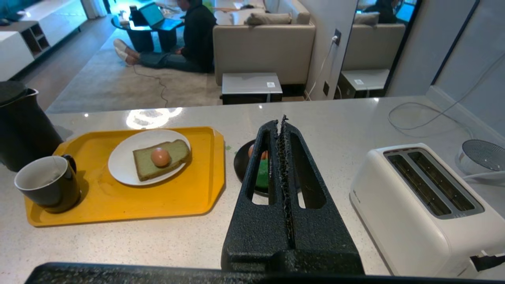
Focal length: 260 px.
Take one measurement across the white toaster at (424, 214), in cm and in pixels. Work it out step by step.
Actual size ≈ 19.3 cm
Edge pixels: (383, 258), (461, 177)
Apparent size = √((461 − 383)² + (258 − 177)²) = 112 px
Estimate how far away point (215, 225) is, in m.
0.54
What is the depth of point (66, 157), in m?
0.56
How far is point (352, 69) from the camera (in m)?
2.38
